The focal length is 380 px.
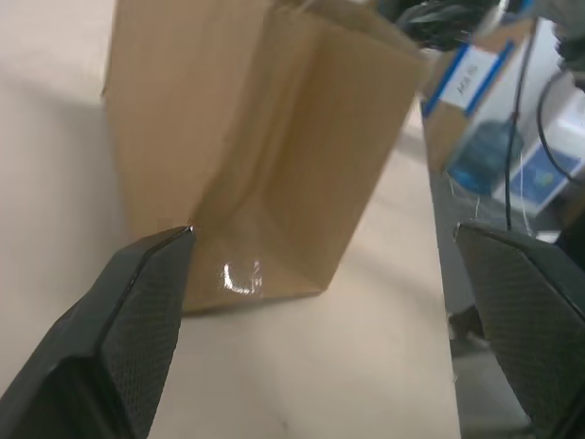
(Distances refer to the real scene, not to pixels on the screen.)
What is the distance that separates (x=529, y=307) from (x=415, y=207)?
0.263m

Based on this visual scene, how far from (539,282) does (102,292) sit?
0.259 ft

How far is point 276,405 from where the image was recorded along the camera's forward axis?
160mm

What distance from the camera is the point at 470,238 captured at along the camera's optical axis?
0.096 metres

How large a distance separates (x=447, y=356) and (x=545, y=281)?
16.6cm

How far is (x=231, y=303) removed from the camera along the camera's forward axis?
195 mm

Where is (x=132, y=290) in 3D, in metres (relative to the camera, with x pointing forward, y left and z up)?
(0.065, 0.028, -0.012)

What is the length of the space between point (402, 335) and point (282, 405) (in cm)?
8.8

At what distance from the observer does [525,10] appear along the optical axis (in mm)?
321

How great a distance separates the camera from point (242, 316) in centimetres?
19.2

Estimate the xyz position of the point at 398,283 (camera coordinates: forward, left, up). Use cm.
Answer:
(24.4, -6.9, -4.2)

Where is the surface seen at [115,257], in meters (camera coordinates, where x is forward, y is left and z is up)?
(0.074, 0.035, -0.008)

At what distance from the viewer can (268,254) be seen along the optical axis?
21.0cm

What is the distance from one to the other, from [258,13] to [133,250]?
0.235ft

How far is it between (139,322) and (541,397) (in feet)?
0.245

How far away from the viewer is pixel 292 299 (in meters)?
0.211

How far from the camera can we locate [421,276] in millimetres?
256

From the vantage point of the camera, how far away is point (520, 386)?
0.243 ft
